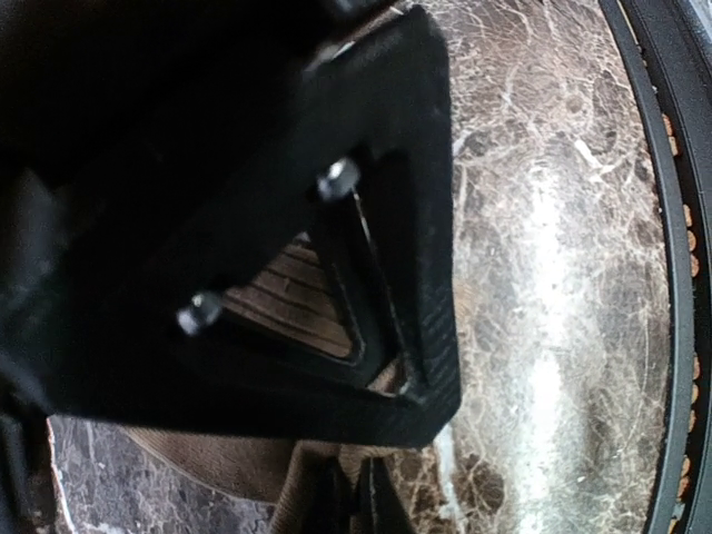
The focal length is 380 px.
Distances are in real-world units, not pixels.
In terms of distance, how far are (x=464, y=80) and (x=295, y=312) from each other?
0.315ft

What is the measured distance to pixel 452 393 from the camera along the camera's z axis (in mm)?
84

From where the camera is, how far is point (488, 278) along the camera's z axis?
0.340 feet

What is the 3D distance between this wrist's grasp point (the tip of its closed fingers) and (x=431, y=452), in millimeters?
23

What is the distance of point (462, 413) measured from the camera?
0.320 ft

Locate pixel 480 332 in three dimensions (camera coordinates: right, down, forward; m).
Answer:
(0.037, 0.018, 0.101)

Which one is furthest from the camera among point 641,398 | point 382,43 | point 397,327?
point 641,398

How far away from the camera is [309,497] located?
2.74 inches

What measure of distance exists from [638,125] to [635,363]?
8.1 centimetres

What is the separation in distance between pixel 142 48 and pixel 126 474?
0.15 meters

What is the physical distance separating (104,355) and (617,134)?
146 mm

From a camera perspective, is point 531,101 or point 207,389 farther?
point 531,101

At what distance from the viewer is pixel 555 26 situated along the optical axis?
4.51 inches

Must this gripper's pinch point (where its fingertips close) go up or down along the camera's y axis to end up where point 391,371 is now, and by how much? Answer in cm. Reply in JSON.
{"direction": "up", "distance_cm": 3.3}

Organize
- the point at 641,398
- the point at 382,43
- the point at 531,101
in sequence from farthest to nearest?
the point at 531,101
the point at 641,398
the point at 382,43

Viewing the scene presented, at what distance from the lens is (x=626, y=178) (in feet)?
0.32

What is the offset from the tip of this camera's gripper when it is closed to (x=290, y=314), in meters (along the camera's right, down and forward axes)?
(-0.016, -0.040, 0.006)

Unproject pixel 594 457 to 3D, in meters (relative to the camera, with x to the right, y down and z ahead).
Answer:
(0.072, 0.055, 0.085)

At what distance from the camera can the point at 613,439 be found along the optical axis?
0.09 meters

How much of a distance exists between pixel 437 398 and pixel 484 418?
1.07 inches

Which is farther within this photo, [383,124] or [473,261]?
[473,261]

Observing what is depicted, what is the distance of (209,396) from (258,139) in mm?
30

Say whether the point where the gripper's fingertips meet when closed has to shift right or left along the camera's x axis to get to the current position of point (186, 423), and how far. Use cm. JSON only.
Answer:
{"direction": "left", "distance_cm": 2.2}

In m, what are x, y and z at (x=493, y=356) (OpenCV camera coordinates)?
(0.041, 0.024, 0.099)

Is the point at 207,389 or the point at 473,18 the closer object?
the point at 207,389

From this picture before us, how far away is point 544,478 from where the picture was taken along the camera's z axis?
88mm

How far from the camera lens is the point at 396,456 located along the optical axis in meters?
0.10
